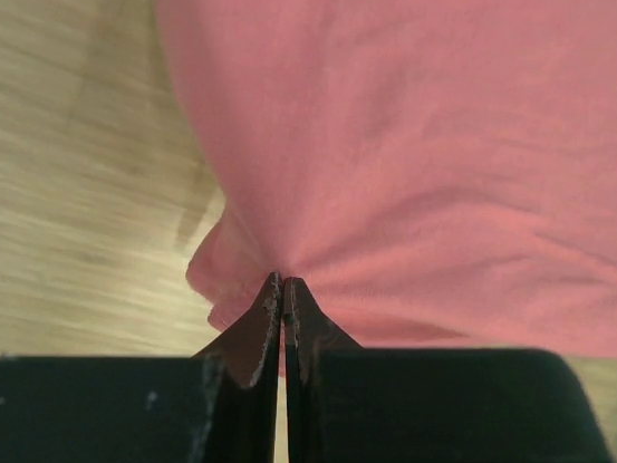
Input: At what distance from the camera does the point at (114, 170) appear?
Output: I'd estimate 11.7 inches.
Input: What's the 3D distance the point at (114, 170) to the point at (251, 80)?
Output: Estimated: 4.4 inches.
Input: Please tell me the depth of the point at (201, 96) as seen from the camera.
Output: I'd estimate 11.5 inches.
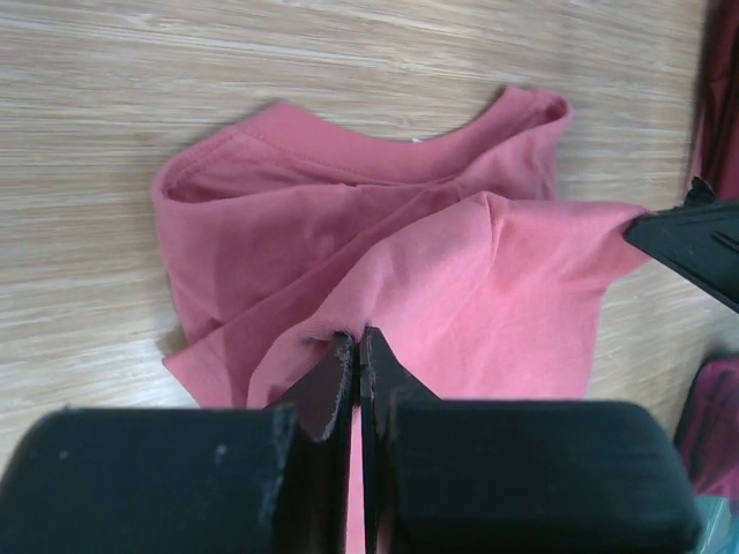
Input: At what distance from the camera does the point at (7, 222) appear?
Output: I'd estimate 6.6 inches.
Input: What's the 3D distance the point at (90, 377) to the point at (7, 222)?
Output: Estimated: 2.8 inches.
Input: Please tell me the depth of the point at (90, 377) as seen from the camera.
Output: I'd estimate 7.6 inches.
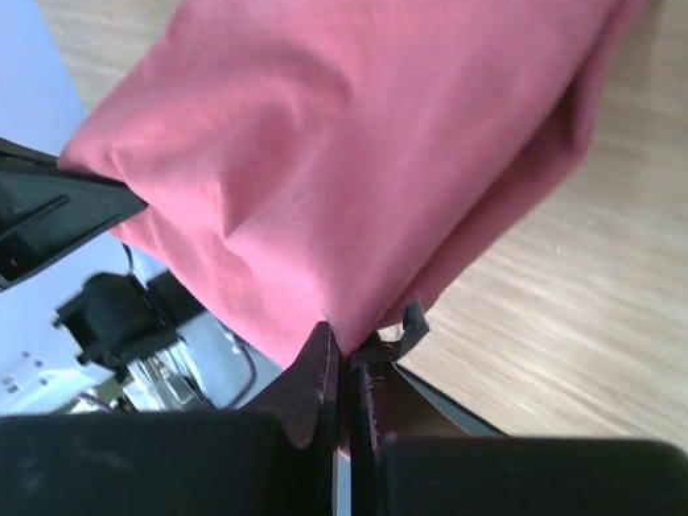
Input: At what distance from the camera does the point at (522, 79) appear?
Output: I'd estimate 6.0 inches.
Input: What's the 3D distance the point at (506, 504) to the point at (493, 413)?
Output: Estimated: 12.0 inches.
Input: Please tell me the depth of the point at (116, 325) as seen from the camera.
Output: I'd estimate 19.4 inches.
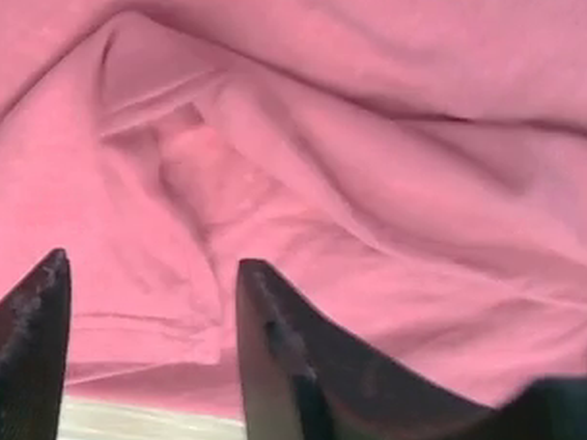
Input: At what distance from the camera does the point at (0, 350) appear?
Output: I'd estimate 3.6 inches.
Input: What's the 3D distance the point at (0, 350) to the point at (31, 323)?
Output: Estimated: 0.4 inches.
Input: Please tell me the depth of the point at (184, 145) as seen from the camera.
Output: I'd estimate 10.4 inches.
